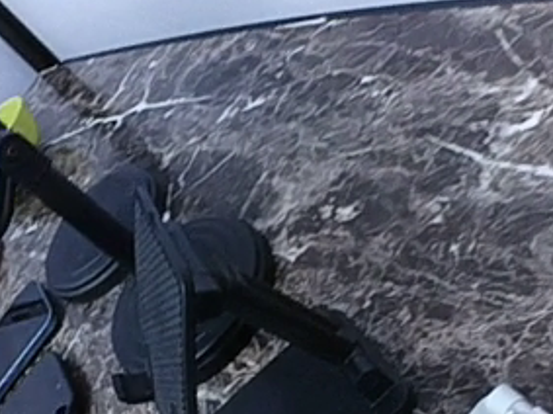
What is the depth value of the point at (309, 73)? Around 18.5 in
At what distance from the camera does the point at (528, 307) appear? Around 10.3 in
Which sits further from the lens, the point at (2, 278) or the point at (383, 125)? The point at (2, 278)
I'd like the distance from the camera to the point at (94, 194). Around 20.0 in
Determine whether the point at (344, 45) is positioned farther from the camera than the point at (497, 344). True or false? True
